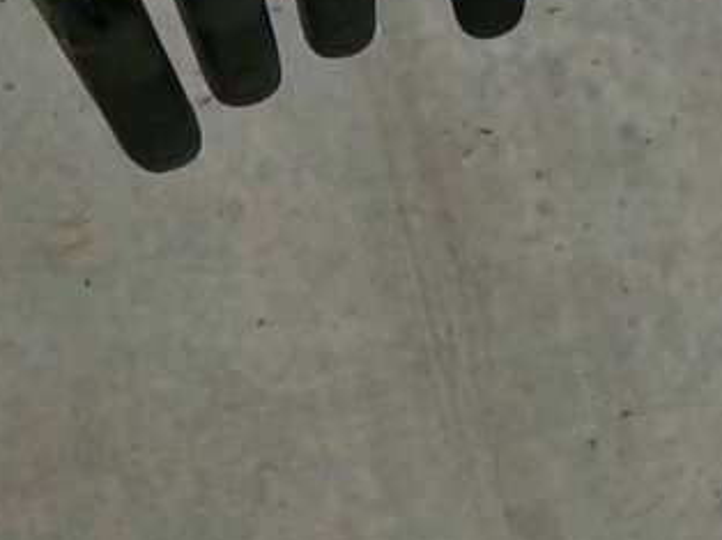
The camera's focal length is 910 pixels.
When you look at this photo, can you tell me which of the two, the spot at pixel column 63, row 444 or the spot at pixel column 709, row 58, is positioned farther away from the camera that took it? spot at pixel column 709, row 58
Depth to the spot at pixel column 125, row 449, please. (Unit: m) Number only. 0.671
Checking: how far is the spot at pixel column 424, row 486 from my camera right now, in m? Number only. 0.703
i need the depth for the spot at pixel column 123, row 492
(Unit: m) Number only. 0.667
